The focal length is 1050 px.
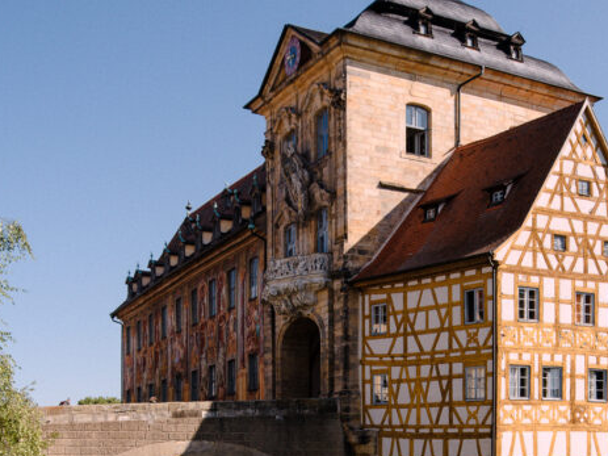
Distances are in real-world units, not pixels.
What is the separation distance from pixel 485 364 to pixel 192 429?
6654 millimetres

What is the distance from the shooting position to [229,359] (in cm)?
3656

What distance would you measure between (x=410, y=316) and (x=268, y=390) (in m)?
6.38

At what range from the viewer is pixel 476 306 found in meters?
22.5

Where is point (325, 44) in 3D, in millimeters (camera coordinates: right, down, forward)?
(555, -4808, 27182)

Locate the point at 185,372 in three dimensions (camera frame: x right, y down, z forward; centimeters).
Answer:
(-473, 580, 4274)

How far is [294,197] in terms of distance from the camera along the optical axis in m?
28.6

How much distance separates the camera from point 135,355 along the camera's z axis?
54883mm

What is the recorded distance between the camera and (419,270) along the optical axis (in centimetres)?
2392

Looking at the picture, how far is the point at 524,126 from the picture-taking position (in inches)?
1004

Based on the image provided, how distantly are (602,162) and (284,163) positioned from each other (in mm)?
9370

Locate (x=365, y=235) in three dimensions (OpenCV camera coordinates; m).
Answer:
(1.58, 0.20, 26.61)

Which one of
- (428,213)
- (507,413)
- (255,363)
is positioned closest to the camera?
(507,413)

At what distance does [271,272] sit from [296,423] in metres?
4.98

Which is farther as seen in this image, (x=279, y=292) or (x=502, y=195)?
(x=279, y=292)

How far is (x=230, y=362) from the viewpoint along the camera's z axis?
1434 inches

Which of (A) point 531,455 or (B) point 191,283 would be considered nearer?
(A) point 531,455

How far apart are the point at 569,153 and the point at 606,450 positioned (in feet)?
21.8

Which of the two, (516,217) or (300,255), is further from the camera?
(300,255)

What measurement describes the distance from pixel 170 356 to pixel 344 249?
21.5 meters

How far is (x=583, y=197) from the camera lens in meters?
23.5

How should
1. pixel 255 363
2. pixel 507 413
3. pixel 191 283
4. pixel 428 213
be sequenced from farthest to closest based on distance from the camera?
pixel 191 283, pixel 255 363, pixel 428 213, pixel 507 413

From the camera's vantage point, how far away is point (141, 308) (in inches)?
2124
